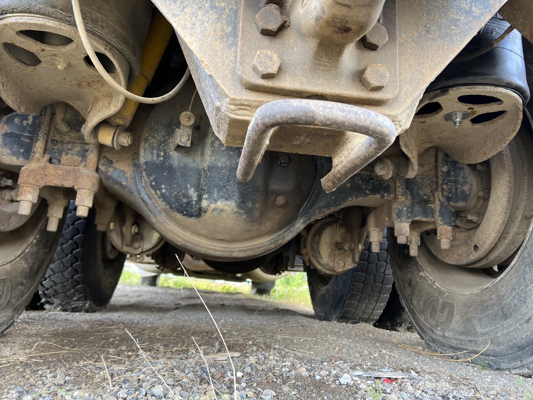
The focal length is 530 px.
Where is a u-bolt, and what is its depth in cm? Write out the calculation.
Position in the image: (321, 119)
Opposite edges: (246, 134), (395, 135)
Size in pixels = √((395 - 246)² + (135 - 134)²) = 149 px
True size ≈ 15.2 cm
Depth = focal length × true size / size in pixels = 530 × 15.2 / 149 = 54.1 cm
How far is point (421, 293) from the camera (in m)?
1.047
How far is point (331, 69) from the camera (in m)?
0.602
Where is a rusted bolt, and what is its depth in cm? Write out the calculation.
Position in the image: (269, 20)
Opposite edges: (266, 34), (272, 4)
Size in pixels = √((272 - 266)² + (34 - 4)²) = 31 px
True size ≈ 3.5 cm
Depth = focal length × true size / size in pixels = 530 × 3.5 / 31 = 59.8 cm
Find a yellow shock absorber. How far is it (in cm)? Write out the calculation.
Position in the image: (146, 66)
Opposite edges: (121, 124), (166, 18)
Size in pixels = √((166 - 121)² + (124 - 18)²) = 115 px
True size ≈ 17.2 cm
Depth = focal length × true size / size in pixels = 530 × 17.2 / 115 = 79.3 cm
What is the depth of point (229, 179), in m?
0.873
